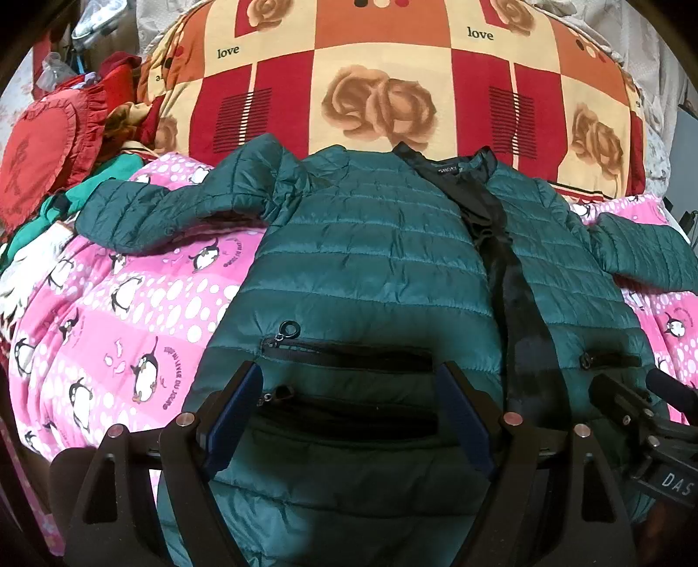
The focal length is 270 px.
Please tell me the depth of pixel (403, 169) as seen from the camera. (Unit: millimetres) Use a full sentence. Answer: Pixel (403, 169) has a depth from the camera of 369 mm.
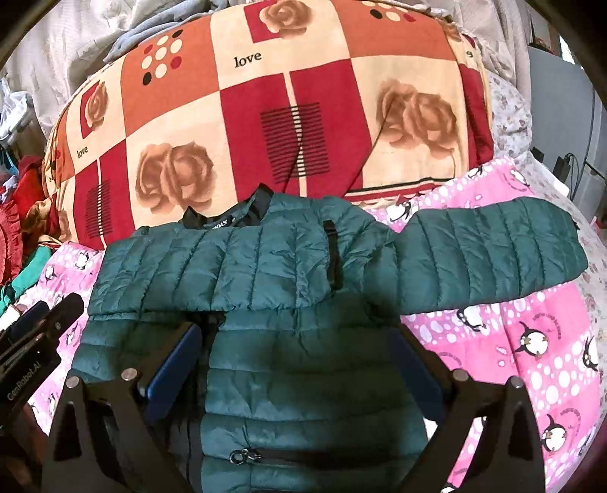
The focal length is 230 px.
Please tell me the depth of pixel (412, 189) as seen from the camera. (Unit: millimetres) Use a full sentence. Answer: Pixel (412, 189) has a depth from the camera of 376 mm.
